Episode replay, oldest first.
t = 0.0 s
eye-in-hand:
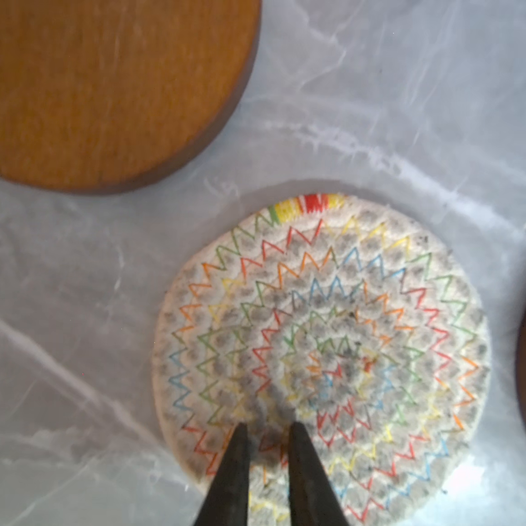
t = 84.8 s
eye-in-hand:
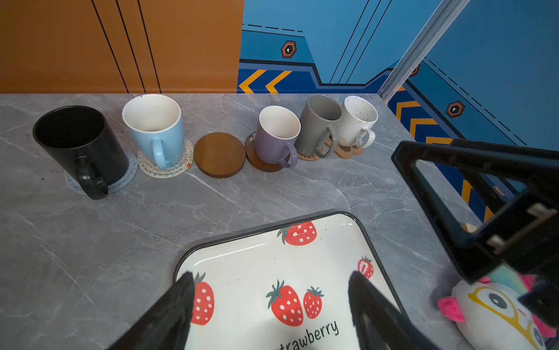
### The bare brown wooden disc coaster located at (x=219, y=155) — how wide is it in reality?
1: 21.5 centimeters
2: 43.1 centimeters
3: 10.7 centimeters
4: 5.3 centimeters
3: 10.7 centimeters

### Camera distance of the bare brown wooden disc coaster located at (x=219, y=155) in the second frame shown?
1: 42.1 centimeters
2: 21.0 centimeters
1: 42.1 centimeters

